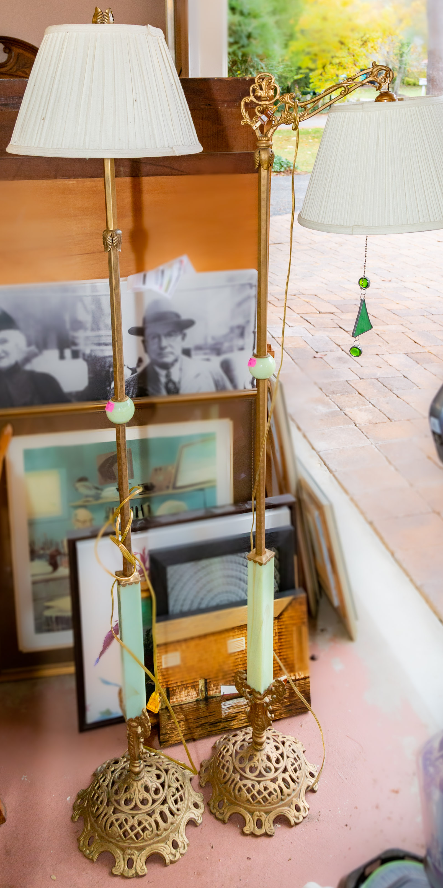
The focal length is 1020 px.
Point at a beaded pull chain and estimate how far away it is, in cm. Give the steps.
Position in the image: (362, 312)
Edge pixels: (357, 357), (366, 235)
Size in pixels = sqrt((366 - 357)^2 + (357 - 235)^2) = 122 px
True size: about 23.2 cm
Distance from the camera = focal length * true size / size in pixels = 1020 * 23.2 / 122 = 194.0 cm
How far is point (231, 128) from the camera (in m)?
2.169
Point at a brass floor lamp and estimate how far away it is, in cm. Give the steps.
Position in the image: (118, 120)
Edge pixels: (100, 14), (143, 872)
Size in pixels = sqrt((143 - 100)^2 + (872 - 14)^2) = 859 px
True size: about 143.4 cm
Distance from the camera = focal length * true size / size in pixels = 1020 * 143.4 / 859 = 170.3 cm
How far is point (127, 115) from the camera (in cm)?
167.2
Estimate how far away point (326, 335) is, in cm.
224.0
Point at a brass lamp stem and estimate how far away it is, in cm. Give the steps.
Position in the image: (117, 338)
Edge pixels: (107, 157), (128, 573)
Size in pixels = sqrt((128 - 107)^2 + (573 - 157)^2) = 417 px
True size: about 78.7 cm
Distance from the camera = focal length * true size / size in pixels = 1020 * 78.7 / 417 = 192.5 cm
